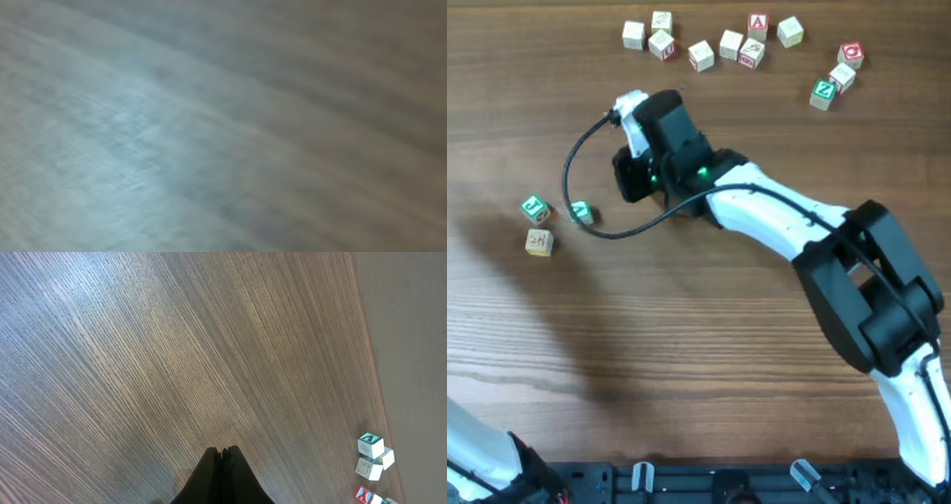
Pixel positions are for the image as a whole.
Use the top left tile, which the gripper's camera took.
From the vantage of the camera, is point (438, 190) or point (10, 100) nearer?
point (438, 190)

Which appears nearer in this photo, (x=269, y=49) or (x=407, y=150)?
(x=407, y=150)

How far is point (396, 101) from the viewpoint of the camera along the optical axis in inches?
6.12

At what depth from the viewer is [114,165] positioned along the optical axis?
6.41 inches

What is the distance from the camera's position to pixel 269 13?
176 mm

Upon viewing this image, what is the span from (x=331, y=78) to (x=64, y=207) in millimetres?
94

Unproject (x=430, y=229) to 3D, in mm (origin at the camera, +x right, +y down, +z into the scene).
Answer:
(53, 27, 139)

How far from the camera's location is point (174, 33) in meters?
0.180

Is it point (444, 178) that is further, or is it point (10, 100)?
point (10, 100)

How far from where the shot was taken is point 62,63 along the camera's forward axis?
7.25 inches

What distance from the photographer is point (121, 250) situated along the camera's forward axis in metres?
0.150

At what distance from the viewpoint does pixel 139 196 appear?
6.18 inches

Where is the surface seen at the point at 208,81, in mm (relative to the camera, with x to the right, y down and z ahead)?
(-6, -14, 169)

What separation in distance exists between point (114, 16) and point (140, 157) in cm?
5.9

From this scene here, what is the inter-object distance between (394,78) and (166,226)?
0.262 ft

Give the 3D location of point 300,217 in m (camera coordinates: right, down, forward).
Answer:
(0.021, 0.026, 0.146)

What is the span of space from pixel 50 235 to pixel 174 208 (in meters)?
0.043

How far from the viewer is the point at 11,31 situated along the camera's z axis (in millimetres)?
196

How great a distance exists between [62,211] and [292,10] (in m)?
0.100

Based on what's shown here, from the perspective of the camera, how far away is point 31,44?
191 millimetres
